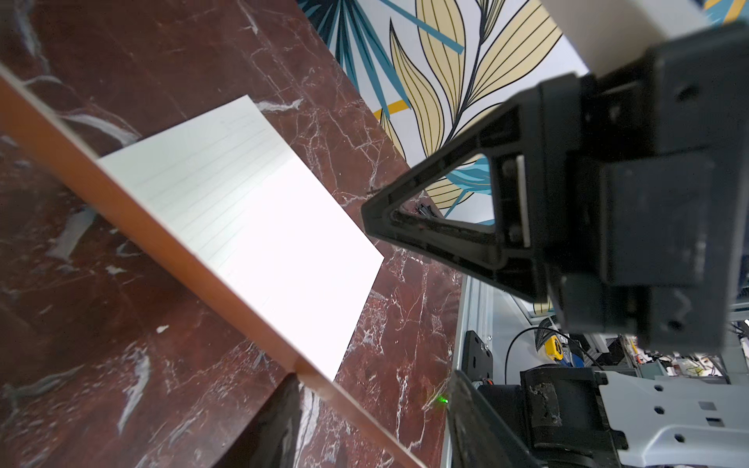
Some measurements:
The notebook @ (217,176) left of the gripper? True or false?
true
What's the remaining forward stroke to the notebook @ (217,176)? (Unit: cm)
13.9 centimeters
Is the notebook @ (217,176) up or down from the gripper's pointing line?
up
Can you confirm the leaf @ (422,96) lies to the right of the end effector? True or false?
true
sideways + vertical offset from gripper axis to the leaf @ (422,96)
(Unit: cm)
8.3 centimeters right, 8.1 centimeters up
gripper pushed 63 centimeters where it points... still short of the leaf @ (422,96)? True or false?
false
